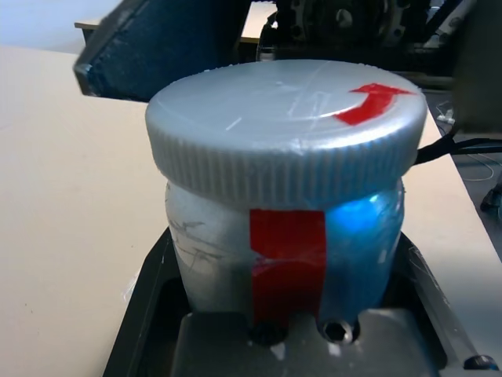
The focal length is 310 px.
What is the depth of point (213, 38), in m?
0.106
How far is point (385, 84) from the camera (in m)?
0.072
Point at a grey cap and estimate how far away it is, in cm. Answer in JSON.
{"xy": [281, 133], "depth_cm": 5.5}
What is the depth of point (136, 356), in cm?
6.2
